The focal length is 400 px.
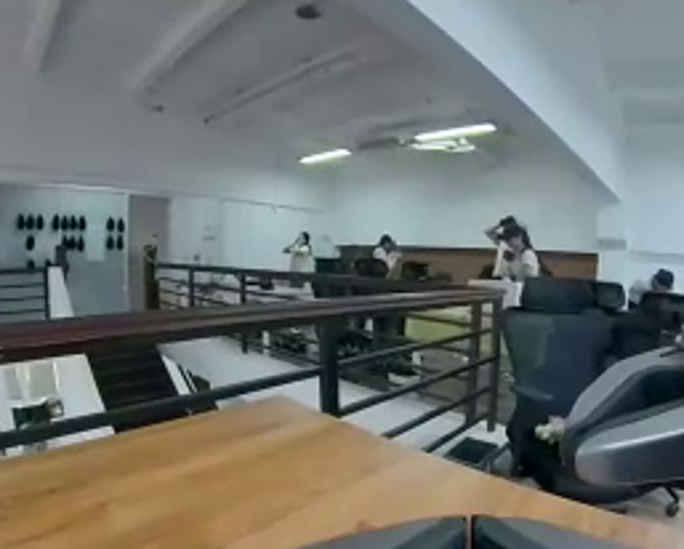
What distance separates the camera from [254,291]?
472.7 cm

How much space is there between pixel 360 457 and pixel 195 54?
5545mm

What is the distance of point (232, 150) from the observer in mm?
6722

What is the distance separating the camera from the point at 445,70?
7.003 feet

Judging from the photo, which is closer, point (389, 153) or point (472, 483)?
point (472, 483)

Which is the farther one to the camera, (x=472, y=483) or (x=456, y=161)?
(x=456, y=161)

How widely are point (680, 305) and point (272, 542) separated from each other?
1.731 metres

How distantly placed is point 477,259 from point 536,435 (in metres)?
3.904

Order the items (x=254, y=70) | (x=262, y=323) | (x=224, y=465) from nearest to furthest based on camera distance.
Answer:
1. (x=224, y=465)
2. (x=262, y=323)
3. (x=254, y=70)

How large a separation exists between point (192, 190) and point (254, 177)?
1.016 metres

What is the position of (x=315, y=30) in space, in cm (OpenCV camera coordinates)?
(-39.9, -263.1, 422.3)

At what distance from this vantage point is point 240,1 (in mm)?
3740

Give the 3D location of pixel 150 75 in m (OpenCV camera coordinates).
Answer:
(-2.715, -2.690, 5.416)

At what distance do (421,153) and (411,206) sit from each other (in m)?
0.836

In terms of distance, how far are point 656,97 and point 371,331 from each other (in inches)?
172.65

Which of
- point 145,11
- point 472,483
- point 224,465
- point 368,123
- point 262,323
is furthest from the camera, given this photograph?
point 368,123

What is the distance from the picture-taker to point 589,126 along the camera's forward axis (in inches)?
130.82

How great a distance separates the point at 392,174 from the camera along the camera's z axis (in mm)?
6153

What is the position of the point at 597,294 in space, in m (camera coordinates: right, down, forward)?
(1.308, 0.082, 1.795)

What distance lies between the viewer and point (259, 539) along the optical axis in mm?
510

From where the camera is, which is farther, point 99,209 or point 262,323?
point 99,209

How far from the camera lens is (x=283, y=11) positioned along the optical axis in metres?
3.934

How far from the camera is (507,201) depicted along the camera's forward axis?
17.379 feet
